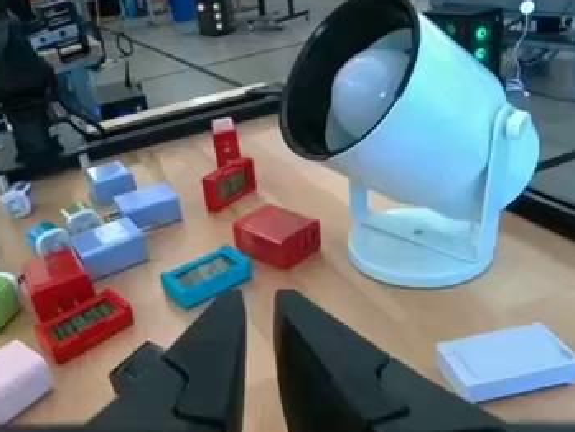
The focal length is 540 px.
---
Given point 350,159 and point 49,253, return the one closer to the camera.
point 350,159
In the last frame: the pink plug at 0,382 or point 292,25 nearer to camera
the pink plug at 0,382
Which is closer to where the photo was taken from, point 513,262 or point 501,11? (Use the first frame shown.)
point 513,262
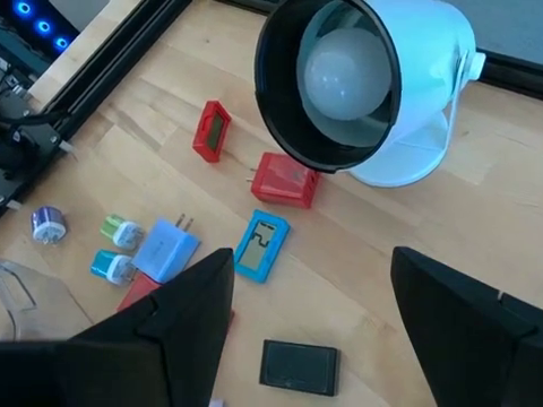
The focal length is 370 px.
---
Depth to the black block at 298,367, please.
about 29.1 centimeters
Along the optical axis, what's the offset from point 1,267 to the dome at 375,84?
about -26.2 centimeters
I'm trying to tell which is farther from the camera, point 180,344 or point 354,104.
point 354,104
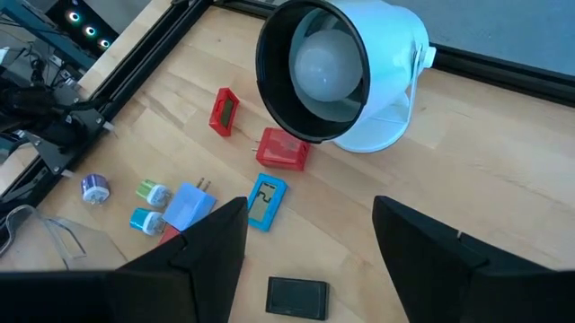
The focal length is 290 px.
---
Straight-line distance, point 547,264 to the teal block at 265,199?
about 27.2 centimeters
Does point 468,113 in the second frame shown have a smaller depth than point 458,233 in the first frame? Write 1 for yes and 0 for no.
1
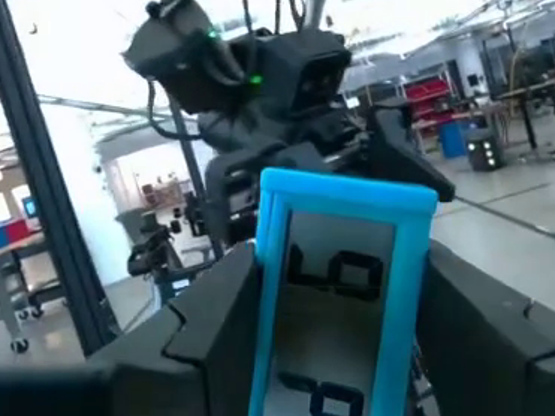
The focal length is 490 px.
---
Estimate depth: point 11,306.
about 530.1 centimeters
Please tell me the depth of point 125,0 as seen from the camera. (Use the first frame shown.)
about 513.4 centimeters
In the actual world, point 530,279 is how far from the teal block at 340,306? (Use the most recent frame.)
about 328.8 centimeters
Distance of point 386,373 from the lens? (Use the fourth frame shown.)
about 9.5 centimeters
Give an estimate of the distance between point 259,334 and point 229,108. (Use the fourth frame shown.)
about 28.8 centimeters
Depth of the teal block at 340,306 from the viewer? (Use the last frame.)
about 9.5 centimeters
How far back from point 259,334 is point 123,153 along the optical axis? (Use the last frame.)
about 489.6 centimeters
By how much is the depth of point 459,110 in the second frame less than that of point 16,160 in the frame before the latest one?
25.1 centimeters
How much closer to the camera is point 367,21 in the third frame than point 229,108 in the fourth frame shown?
15.9 centimeters
